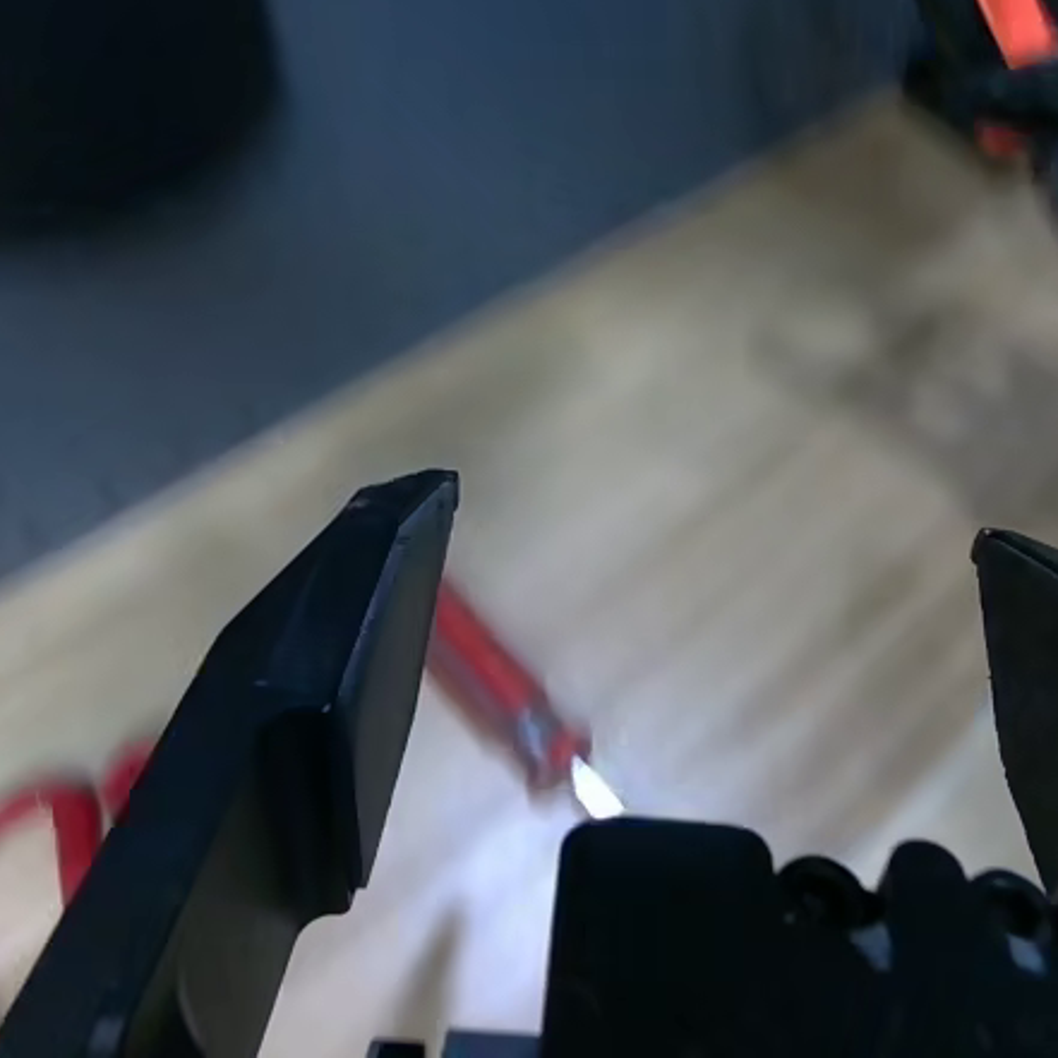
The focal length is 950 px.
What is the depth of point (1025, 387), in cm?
37.7
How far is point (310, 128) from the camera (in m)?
0.26
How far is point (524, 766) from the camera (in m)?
0.29
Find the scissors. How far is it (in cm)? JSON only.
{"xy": [77, 804], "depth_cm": 27.3}
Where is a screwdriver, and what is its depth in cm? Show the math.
Pixel: (500, 696)
Opposite edges: (489, 737), (542, 688)
Size in pixels = √((542 - 489)² + (737 - 688)²) = 72 px
Actual size ≈ 2.2 cm
Depth = focal length · actual size / size in pixels = 950 · 2.2 / 72 = 29.0 cm
